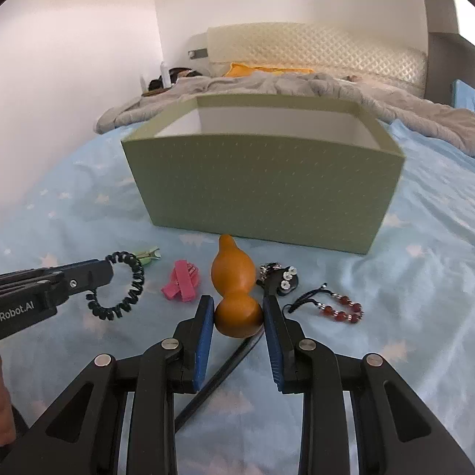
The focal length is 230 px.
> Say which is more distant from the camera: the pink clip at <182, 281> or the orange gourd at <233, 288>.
the pink clip
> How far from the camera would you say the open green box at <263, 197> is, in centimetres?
17.7 cm
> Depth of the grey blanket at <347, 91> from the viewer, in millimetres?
480 mm
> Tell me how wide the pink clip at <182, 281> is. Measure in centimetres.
2.4 cm
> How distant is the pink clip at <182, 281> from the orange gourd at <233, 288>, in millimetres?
61 mm
